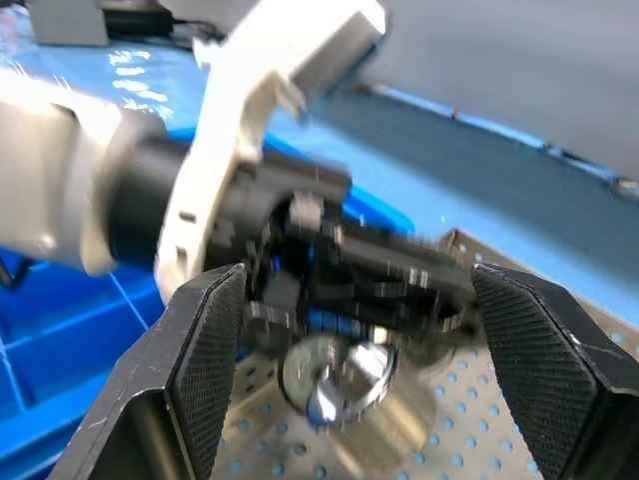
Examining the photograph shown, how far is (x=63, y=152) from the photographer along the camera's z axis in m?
0.11

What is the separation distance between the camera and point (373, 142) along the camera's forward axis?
1.780 feet

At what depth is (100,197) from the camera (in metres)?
0.12

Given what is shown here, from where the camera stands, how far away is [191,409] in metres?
0.07

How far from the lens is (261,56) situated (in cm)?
11.0

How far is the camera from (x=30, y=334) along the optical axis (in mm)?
206

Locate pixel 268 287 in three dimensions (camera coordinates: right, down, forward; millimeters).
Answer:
(-15, 14, 122)

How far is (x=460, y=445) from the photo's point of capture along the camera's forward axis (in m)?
0.21

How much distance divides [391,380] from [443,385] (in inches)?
4.91

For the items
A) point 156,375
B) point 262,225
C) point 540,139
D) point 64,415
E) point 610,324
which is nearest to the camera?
point 156,375

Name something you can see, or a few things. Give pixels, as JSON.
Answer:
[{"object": "shiny metal roller", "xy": [340, 376]}]

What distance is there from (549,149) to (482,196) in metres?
0.24

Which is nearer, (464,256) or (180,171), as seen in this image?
(180,171)

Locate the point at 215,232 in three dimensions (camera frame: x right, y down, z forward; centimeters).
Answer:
(-2.9, -0.3, 11.3)

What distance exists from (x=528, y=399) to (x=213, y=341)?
0.06 meters

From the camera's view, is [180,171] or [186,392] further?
[180,171]

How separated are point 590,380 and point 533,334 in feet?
0.05

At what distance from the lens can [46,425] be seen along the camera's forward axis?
0.13 m
